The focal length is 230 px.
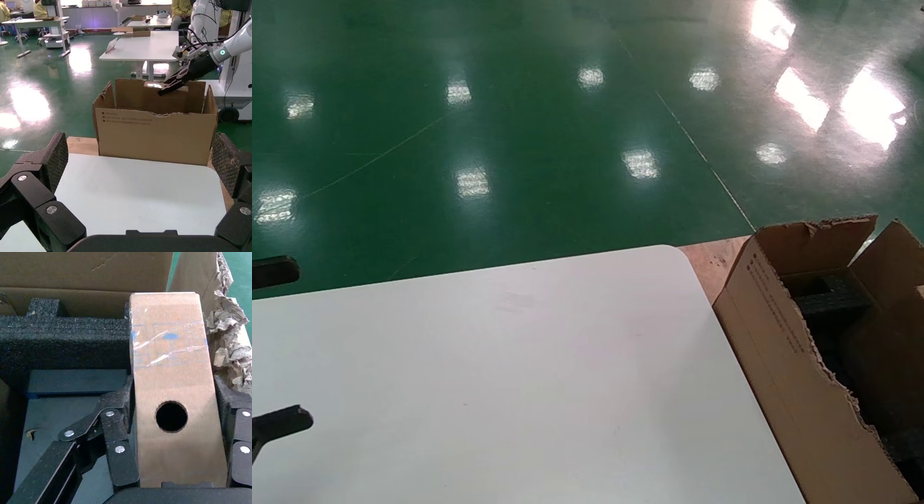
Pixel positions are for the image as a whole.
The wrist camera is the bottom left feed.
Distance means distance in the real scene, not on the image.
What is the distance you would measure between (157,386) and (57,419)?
11.67 inches

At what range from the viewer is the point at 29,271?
34.2 cm

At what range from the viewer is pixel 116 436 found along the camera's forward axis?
9.9cm

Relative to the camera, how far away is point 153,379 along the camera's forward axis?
13.8cm

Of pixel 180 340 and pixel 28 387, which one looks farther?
pixel 28 387

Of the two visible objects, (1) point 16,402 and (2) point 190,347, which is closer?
(2) point 190,347

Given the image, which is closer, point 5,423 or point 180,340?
point 180,340

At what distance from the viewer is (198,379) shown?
135 mm

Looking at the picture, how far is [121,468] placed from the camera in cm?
8.3

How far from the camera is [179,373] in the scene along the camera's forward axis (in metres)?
0.137

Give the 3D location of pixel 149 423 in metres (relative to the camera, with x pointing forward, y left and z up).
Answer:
(0.129, -0.014, -0.026)

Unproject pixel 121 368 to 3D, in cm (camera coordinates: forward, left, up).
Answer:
(39.0, 0.7, 1.6)

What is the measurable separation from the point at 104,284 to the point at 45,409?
223 millimetres

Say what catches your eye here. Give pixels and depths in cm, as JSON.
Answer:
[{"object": "small oblong brown cardboard box", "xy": [170, 383], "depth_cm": 13.6}]

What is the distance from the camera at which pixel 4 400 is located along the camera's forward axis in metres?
0.423

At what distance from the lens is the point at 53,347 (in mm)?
343

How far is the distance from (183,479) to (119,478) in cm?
5.5

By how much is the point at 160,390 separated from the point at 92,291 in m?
0.279
